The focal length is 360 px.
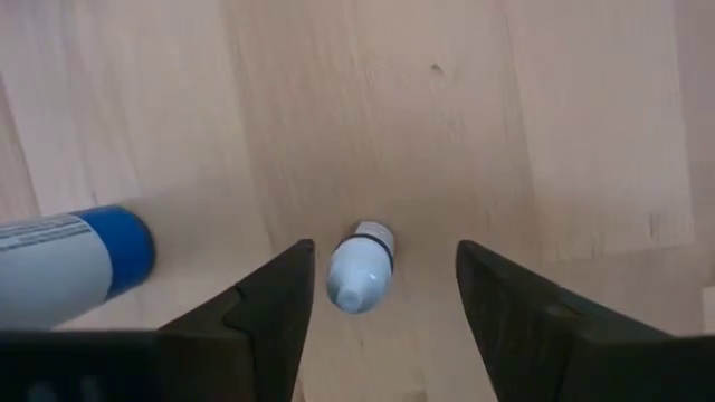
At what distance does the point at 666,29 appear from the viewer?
10.9 cm

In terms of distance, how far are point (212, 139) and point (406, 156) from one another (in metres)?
0.072

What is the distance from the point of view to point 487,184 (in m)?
0.121

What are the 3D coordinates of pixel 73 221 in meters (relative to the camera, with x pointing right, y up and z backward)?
(-0.092, -0.007, -0.117)

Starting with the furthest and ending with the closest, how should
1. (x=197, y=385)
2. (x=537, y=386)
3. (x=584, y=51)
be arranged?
(x=584, y=51), (x=537, y=386), (x=197, y=385)

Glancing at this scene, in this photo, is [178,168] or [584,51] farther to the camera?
[178,168]

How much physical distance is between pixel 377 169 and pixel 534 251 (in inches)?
2.35

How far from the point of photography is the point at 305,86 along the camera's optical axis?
0.128m

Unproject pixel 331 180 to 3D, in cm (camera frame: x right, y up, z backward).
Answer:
(-0.8, 0.7, -13.0)

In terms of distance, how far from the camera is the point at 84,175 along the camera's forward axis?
14.6cm

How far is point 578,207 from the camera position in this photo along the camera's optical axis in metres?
0.117

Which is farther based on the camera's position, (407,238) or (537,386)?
(407,238)

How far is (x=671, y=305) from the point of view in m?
0.116

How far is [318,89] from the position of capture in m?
0.127

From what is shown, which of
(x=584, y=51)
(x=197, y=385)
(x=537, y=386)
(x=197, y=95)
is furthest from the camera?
(x=197, y=95)

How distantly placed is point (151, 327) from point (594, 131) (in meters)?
0.179

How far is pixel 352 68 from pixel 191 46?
0.201 ft

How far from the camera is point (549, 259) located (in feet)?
0.395

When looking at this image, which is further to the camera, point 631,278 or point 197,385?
point 631,278

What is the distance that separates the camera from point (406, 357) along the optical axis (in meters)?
0.131

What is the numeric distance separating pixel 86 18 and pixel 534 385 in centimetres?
18.9

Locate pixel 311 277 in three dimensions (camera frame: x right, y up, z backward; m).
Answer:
(-0.012, -0.020, -0.095)

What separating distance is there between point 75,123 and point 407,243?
0.140 m
